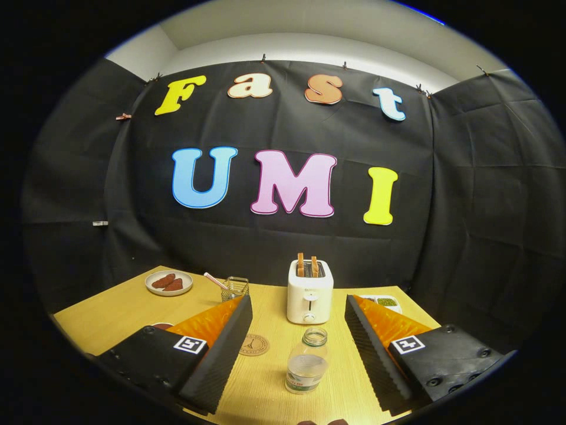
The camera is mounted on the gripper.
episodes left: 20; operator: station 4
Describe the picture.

A wide-angle view between two gripper fingers shows a wooden table with a toaster, a clear bottle and some dishes, in front of a black curtain with colourful letters spelling "Fast UMI".

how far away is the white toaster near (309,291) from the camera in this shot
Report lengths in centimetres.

43.3 centimetres

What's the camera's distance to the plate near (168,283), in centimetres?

59.2 centimetres

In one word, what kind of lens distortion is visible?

Fisheye

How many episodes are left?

There are 20 episodes left.

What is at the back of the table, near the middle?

It is a white toaster with two slices of bread sticking out.

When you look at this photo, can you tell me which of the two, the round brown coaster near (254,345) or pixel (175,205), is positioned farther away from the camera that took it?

pixel (175,205)

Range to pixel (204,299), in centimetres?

55.5 centimetres

